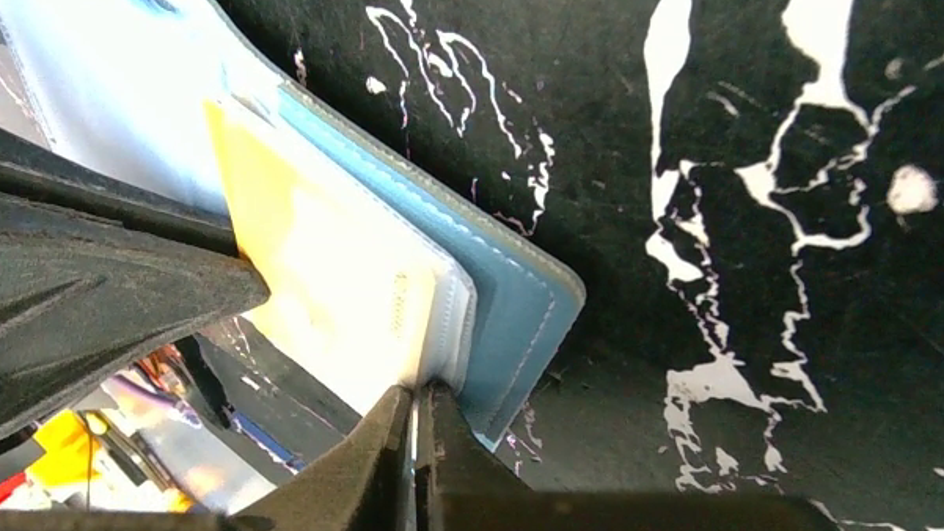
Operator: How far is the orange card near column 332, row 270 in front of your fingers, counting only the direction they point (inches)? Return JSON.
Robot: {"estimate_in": 0.5}
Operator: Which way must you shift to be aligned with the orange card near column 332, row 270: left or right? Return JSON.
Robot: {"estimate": "left"}
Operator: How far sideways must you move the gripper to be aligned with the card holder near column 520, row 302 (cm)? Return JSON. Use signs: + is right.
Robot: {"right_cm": 1.9}
